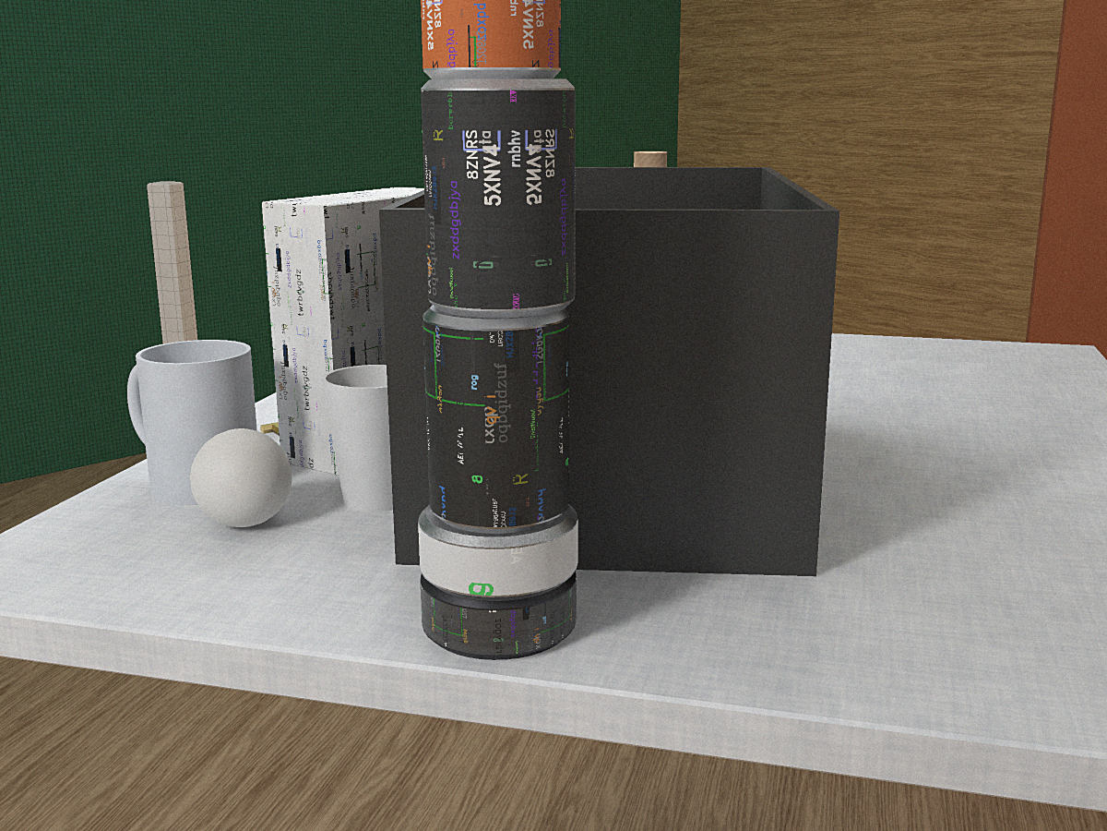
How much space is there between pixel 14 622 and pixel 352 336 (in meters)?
0.320

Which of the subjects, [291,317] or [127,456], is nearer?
[291,317]

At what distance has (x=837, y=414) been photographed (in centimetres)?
103.5

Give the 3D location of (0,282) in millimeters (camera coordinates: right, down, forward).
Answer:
(-1538, -371, 3148)

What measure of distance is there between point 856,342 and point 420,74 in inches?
115.44

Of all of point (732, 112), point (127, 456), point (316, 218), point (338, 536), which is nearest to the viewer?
point (338, 536)

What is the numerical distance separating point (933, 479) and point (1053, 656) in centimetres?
28.1

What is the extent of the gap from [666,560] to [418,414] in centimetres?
17.6

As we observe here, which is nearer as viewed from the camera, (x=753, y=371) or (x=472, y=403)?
(x=472, y=403)

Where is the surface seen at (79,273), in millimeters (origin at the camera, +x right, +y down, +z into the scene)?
(-1376, -411, 3288)

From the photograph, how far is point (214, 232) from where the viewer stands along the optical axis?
3.538 meters

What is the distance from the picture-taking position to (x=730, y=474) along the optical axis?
26.61 inches

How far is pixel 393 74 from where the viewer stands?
3853mm

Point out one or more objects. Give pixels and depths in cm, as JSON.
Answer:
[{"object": "can", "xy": [497, 559], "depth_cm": 56.7}, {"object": "mug", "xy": [187, 406], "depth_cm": 79.4}]

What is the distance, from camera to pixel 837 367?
3.959 feet

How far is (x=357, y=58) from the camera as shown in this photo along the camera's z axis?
12.301 feet

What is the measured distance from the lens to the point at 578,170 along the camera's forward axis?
1.000 m

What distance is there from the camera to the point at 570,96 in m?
0.535
